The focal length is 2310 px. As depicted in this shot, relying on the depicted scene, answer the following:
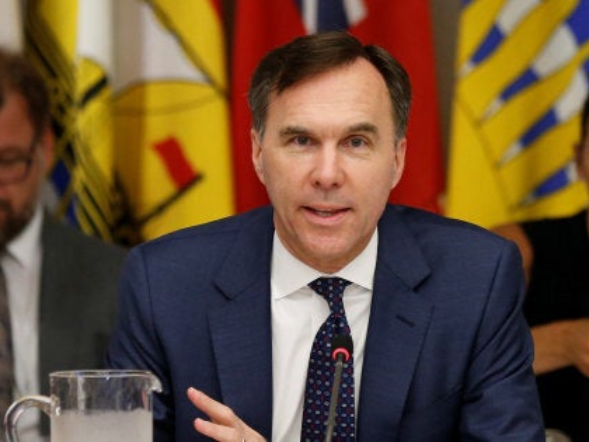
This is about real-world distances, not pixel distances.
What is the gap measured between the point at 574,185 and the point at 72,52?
1568 millimetres

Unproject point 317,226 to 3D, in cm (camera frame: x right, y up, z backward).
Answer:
(4, -1, -447)

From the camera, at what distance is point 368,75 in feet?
15.1

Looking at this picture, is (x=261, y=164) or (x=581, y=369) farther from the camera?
(x=581, y=369)

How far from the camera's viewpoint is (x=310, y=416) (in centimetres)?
437

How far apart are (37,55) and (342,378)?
112 inches

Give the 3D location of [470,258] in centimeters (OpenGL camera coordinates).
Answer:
(35, -8, -463)

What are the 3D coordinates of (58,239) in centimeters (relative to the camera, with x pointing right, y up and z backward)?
(-69, -5, -673)

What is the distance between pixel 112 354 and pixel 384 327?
23.8 inches

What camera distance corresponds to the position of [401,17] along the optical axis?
7.14 metres

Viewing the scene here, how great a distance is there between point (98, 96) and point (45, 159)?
251 millimetres

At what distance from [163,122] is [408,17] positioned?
83cm

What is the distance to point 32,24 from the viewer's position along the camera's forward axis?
695 cm

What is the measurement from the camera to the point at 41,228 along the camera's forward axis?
675 cm

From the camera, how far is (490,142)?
6.97 m

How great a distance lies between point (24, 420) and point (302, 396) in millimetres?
1929

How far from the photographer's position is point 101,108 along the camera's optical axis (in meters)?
6.88

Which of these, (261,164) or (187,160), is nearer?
(261,164)

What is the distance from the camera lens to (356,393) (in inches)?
174

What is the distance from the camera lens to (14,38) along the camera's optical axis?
678 centimetres

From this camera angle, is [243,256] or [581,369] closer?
[243,256]
